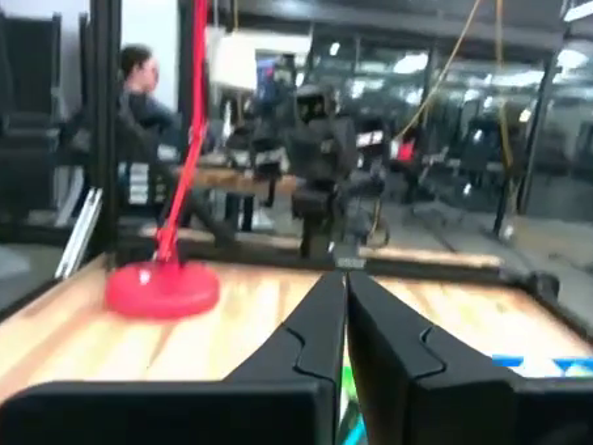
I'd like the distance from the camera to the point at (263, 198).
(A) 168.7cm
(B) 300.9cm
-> (A) 168.7cm
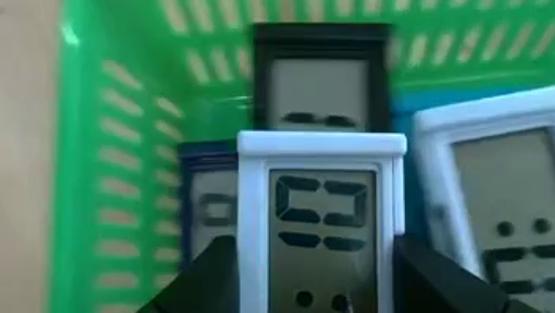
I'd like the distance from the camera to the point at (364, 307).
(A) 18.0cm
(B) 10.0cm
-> (B) 10.0cm
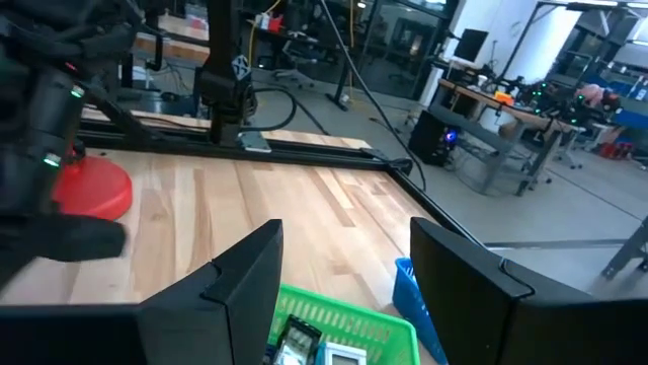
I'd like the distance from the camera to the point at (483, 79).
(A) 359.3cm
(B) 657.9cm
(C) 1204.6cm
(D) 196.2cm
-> (A) 359.3cm
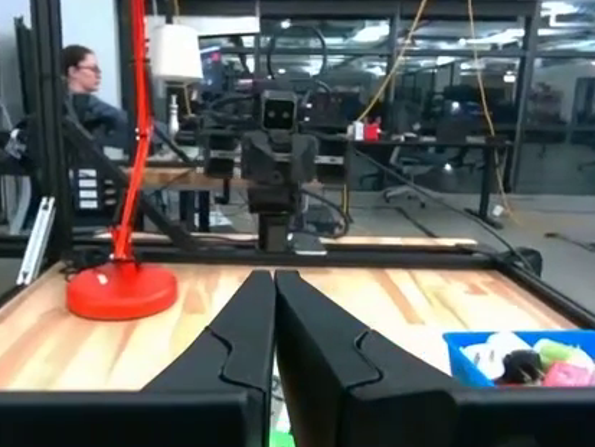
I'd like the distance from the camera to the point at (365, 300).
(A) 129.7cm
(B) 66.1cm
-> (B) 66.1cm
